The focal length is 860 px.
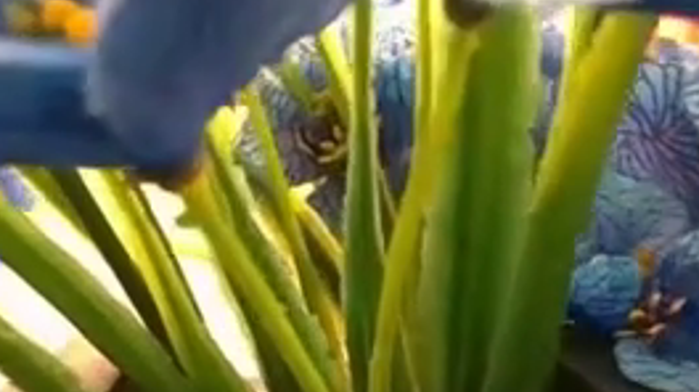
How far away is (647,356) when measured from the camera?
0.086 meters

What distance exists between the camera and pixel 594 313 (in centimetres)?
9.2

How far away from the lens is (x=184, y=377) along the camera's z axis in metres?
0.087

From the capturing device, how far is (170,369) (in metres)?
0.086

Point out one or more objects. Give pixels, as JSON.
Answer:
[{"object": "blue stems", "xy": [390, 366]}]

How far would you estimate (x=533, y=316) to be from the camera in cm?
8.4

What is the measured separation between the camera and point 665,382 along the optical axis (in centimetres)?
8.1

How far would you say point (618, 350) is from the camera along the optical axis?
87 mm

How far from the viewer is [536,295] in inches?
3.29
